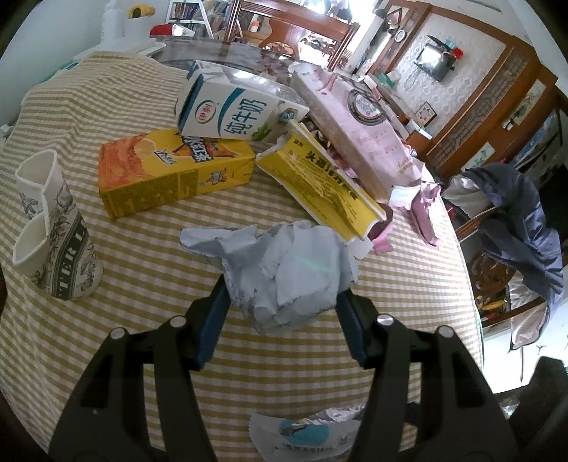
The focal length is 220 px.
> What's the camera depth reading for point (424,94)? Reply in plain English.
Its depth is about 2231 millimeters.
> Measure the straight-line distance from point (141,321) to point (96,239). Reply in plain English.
Looks like 75 millimeters.
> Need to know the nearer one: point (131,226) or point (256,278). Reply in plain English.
Point (256,278).
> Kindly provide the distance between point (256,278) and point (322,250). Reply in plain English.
Looks like 32 millimeters.
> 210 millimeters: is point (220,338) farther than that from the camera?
no
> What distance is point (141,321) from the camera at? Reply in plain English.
I'd estimate 115 millimeters.
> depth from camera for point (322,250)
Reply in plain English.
It's 98 millimeters away.
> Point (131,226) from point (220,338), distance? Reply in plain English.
The distance is about 110 millimeters.
